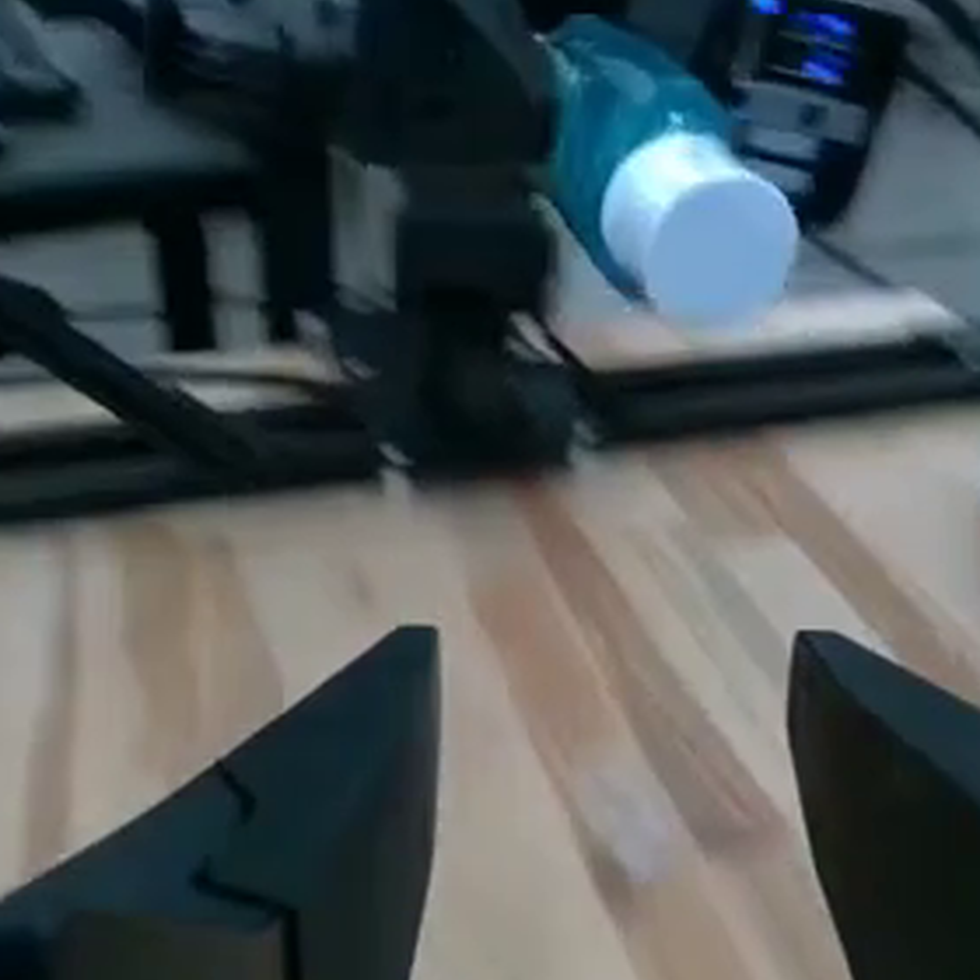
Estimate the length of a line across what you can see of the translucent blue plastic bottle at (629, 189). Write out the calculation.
Real size ≈ 2.9 cm
Edges: (571, 230), (730, 121)
Size in the image = sqrt((730 - 571)^2 + (230 - 121)^2) = 193 px
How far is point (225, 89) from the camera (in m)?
0.27
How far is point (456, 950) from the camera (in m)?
0.38
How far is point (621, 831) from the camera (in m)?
0.42
